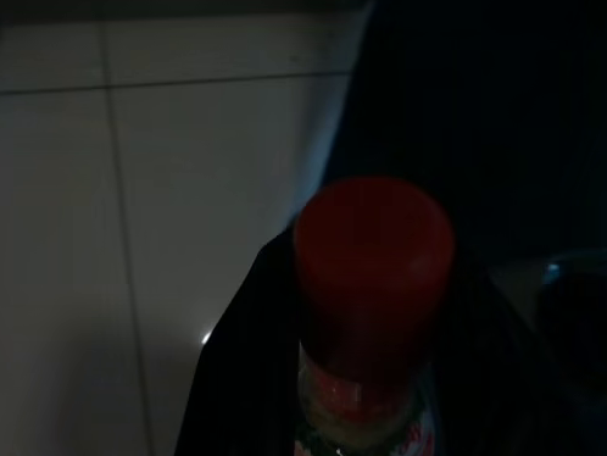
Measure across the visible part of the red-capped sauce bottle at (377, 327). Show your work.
Physical size ~ 2.1 cm
Edge pixels: (302, 327), (430, 328)
Size in pixels = sqrt((430 - 302)**2 + (328 - 327)**2) = 128 px
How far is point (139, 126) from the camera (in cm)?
61.6
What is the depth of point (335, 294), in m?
0.071
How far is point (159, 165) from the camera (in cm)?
62.5
